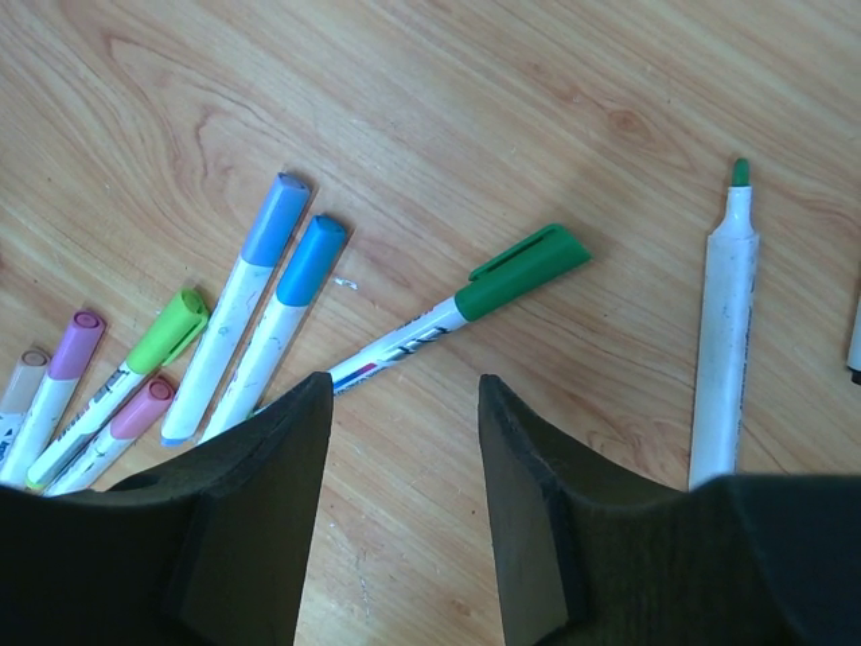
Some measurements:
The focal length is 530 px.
Give an estimate of the overall length of the green cap at (552, 252). Tell me briefly.
Answer: Looks like 40mm.
From this photo, how wide is the blue cap at (324, 238)? Tell me briefly.
Answer: It's about 13mm across.
Tell me the width of the pen at (288, 195) in the real world. Tell me briefly.
Answer: About 12mm.
The green cap at (552, 252) — how wide is it in reality? Tell me briefly.
Answer: About 14mm across.
So how long's the blue cap at (324, 238)? Tell me briefly.
Answer: Looks like 32mm.
Guess how far the pen at (288, 195) is from the lens. Tell me briefly.
Answer: Approximately 165mm.
